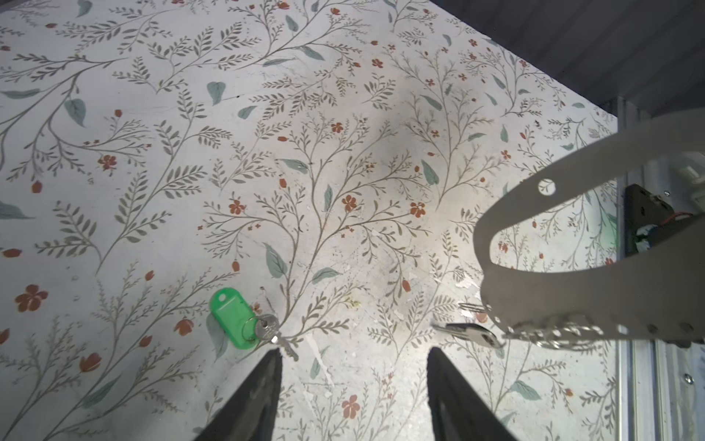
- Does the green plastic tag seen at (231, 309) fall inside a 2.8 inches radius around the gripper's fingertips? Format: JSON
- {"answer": false}
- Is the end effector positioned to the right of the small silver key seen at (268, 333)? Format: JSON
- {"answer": true}
